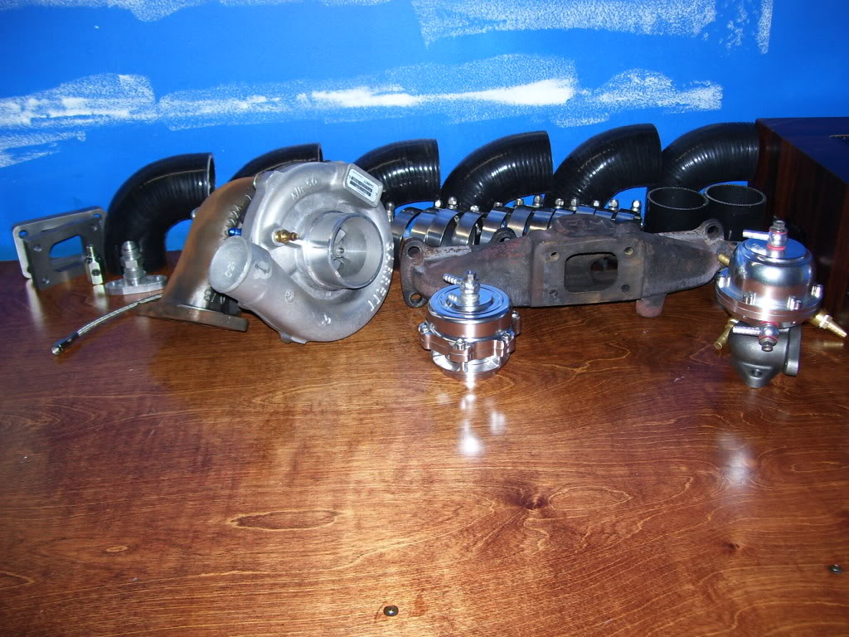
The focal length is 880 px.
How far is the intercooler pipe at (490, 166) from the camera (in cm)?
111.5
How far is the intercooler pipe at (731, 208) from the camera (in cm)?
112.2
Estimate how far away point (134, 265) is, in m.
1.000
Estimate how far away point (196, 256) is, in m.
0.882
